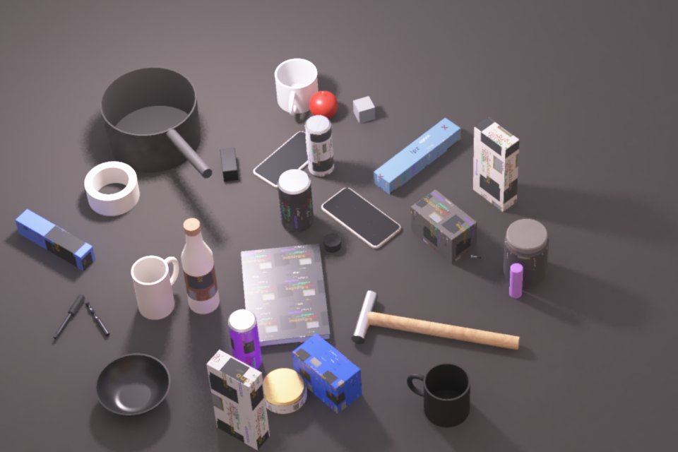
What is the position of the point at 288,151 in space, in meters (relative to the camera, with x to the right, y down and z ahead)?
(-0.105, -0.155, 3.763)

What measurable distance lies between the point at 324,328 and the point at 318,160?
0.41 metres

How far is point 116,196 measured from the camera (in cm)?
364.8

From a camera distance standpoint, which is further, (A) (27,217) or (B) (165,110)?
(B) (165,110)

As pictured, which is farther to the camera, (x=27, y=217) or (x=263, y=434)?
(x=27, y=217)

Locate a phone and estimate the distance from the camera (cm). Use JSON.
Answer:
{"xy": [284, 159], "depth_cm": 374.8}

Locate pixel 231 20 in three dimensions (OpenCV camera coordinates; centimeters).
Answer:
(-24.1, -46.1, 404.6)

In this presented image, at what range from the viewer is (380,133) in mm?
3796

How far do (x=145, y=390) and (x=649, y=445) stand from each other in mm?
935

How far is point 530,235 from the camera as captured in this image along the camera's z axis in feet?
11.30

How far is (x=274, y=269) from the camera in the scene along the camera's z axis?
3545mm

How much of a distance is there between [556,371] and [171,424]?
0.72m

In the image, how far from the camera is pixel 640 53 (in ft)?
12.86

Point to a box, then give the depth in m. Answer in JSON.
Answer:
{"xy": [55, 239], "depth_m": 3.586}

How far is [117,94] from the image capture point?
3.80m

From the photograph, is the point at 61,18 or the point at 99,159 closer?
the point at 99,159

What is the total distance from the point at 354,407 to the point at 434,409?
6.26 inches

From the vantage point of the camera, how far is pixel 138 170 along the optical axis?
3.75 m

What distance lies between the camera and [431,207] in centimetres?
355.6
